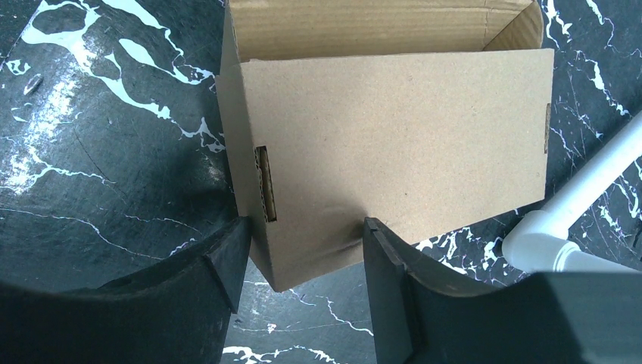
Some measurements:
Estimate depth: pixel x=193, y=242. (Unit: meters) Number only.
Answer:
0.168
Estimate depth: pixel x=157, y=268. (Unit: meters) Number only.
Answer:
0.086
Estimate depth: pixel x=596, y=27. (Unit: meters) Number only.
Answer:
0.283
